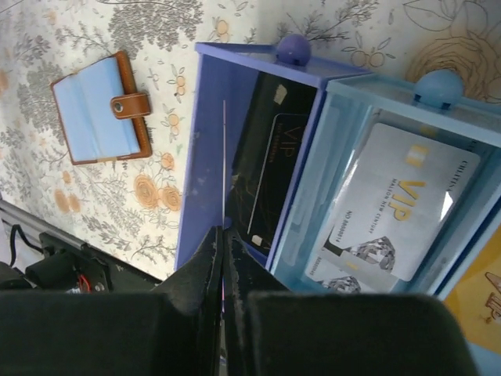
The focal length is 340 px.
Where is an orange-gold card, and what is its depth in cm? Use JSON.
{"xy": [499, 301], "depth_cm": 18.9}
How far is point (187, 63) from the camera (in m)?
0.282
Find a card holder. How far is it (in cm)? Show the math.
Pixel: (103, 107)
Edge pixels: (91, 64), (117, 159)
Apparent size = √((117 − 91)² + (159 − 64)²) = 98 px
Physical size ≈ 9.8 cm
Depth = focal length × physical size / apparent size = 340 × 9.8 / 98 = 34.0 cm
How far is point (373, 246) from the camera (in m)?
0.212
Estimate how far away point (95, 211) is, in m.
0.458
